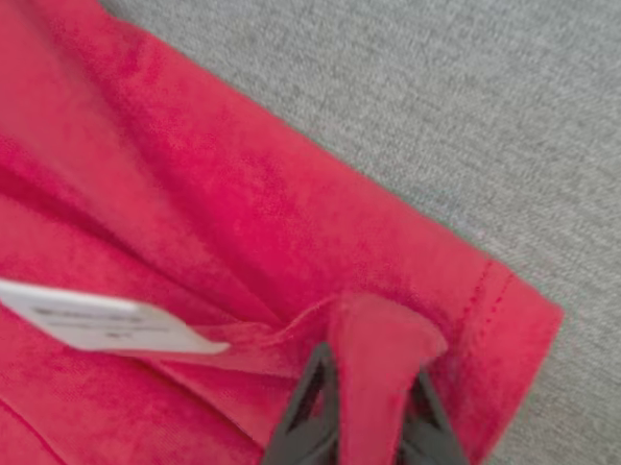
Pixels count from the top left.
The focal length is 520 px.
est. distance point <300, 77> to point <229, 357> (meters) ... 0.06
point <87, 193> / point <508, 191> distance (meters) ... 0.09
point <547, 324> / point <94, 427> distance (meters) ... 0.11
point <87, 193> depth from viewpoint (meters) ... 0.12
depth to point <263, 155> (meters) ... 0.12
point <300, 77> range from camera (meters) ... 0.12
